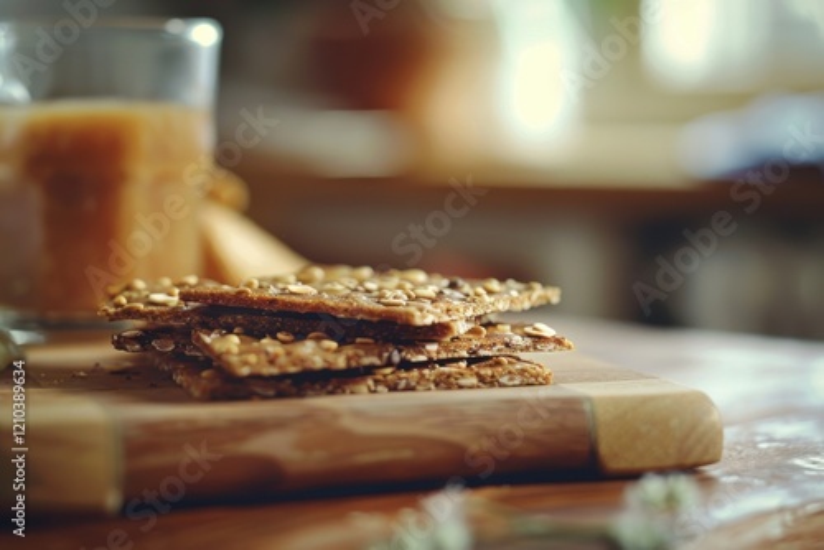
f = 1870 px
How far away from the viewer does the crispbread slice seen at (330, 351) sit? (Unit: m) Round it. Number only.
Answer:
0.49
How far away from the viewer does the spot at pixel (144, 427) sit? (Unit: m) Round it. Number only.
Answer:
0.47
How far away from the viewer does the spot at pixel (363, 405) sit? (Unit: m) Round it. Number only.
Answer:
0.48
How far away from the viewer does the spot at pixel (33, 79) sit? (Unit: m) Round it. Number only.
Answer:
0.68
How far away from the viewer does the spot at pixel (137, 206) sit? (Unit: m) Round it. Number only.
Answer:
0.70
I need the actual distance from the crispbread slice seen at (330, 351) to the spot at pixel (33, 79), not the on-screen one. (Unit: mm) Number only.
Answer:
240
